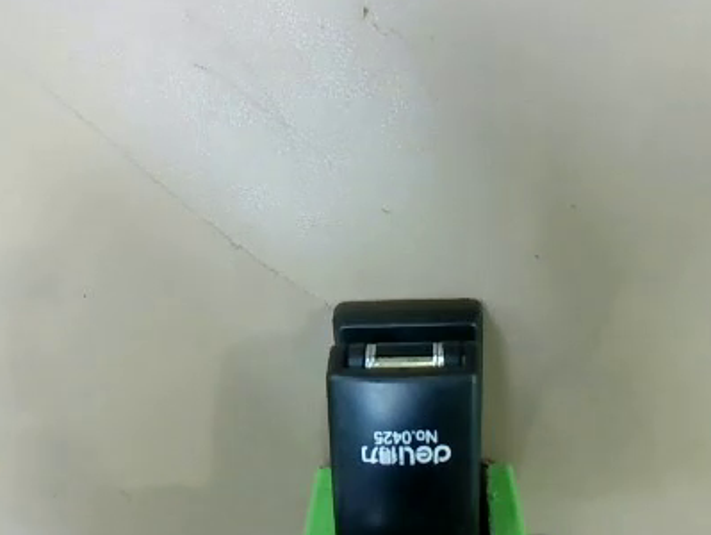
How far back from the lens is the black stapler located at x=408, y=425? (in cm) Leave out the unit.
11.7
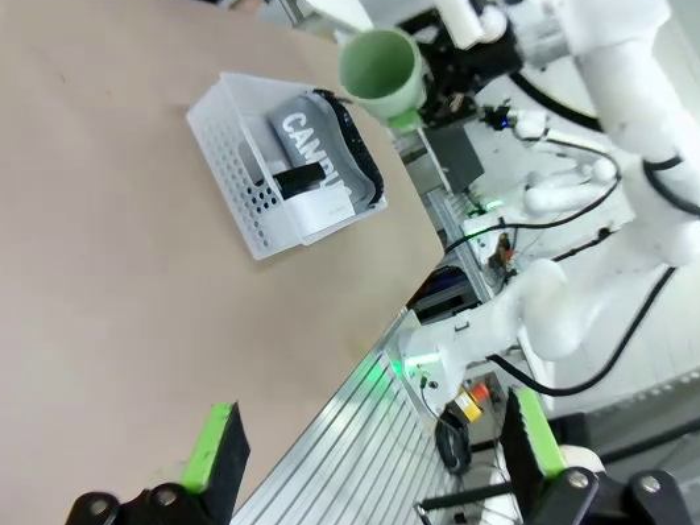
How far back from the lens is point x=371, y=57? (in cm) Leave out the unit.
49.8
